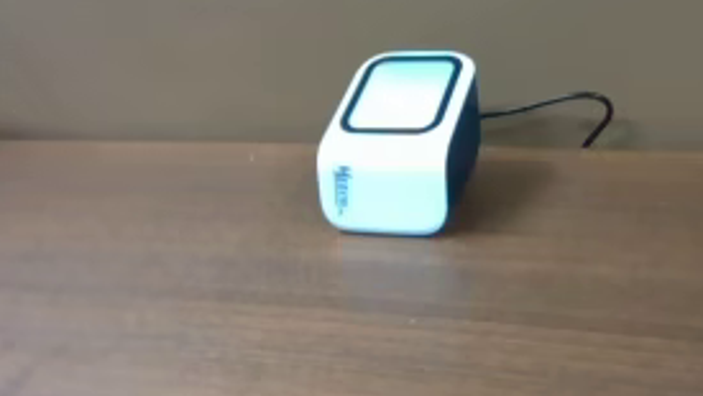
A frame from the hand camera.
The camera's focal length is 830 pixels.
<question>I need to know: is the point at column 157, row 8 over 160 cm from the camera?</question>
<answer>No</answer>
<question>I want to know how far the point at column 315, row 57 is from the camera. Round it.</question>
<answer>It's about 69 cm away.</answer>
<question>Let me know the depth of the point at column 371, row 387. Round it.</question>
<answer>About 41 cm.</answer>
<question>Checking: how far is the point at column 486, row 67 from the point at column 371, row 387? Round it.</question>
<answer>31 cm</answer>
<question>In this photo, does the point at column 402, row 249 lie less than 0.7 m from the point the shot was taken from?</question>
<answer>Yes</answer>
